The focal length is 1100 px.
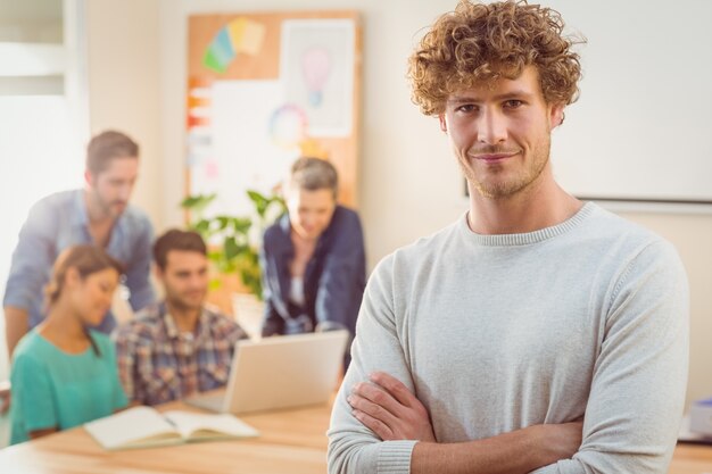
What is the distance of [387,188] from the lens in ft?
15.3

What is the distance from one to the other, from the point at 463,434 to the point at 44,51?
2.92 m

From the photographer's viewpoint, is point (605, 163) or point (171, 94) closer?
point (605, 163)

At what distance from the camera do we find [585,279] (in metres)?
1.78

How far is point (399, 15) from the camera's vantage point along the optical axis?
4559 millimetres

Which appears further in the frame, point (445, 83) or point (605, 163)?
point (605, 163)

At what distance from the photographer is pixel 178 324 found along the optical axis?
12.9 feet

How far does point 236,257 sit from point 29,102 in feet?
3.43

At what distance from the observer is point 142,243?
4.32 metres

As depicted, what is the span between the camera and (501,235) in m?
1.89

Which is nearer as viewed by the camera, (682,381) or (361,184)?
(682,381)

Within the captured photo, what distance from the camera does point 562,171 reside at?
13.9ft

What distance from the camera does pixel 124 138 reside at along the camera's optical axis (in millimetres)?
4125

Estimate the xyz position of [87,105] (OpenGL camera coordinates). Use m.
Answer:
(-1.10, 0.54, -4.52)

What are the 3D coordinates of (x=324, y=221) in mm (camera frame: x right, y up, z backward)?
(-119, 61, -4195)

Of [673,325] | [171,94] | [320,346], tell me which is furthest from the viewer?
[171,94]

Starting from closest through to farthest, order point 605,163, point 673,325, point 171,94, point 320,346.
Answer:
1. point 673,325
2. point 320,346
3. point 605,163
4. point 171,94

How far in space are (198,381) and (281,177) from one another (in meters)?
1.21

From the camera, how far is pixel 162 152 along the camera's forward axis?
5.06 metres

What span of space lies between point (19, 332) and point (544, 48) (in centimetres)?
264

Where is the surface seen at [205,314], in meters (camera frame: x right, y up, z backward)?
(-0.55, -0.28, -3.98)

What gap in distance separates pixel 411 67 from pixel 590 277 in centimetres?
51

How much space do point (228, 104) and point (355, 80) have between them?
63 centimetres
